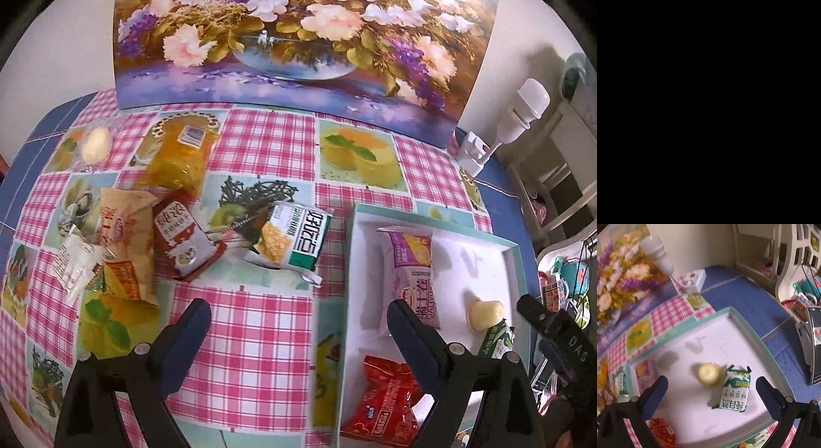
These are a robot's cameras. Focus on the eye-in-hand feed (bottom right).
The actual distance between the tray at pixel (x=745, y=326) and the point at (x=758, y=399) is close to 14cm.
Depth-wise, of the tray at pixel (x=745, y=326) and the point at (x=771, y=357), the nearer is the point at (x=771, y=357).
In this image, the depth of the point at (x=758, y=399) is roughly 14cm.
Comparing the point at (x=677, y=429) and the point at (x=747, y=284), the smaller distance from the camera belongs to the point at (x=677, y=429).
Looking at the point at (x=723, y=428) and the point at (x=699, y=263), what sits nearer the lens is the point at (x=723, y=428).
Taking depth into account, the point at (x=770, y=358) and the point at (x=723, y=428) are 15cm apart.
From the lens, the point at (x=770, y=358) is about 16cm away.
